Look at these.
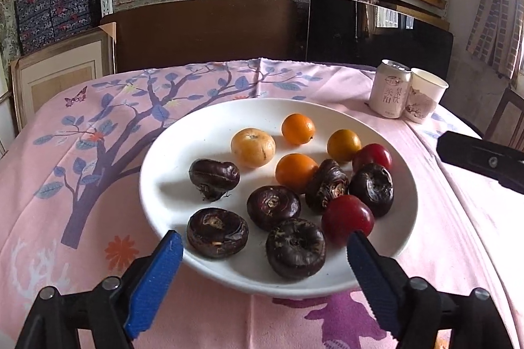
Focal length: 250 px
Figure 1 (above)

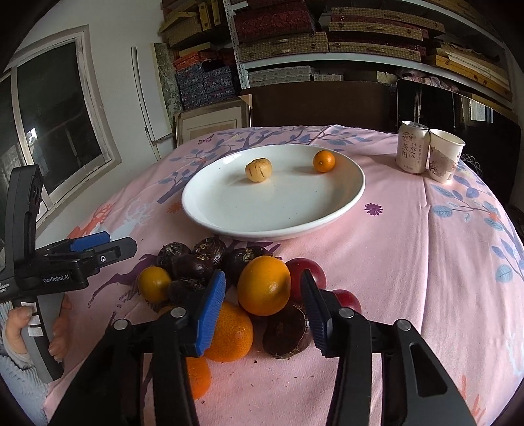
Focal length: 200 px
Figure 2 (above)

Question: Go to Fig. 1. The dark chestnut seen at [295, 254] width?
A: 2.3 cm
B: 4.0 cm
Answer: B: 4.0 cm

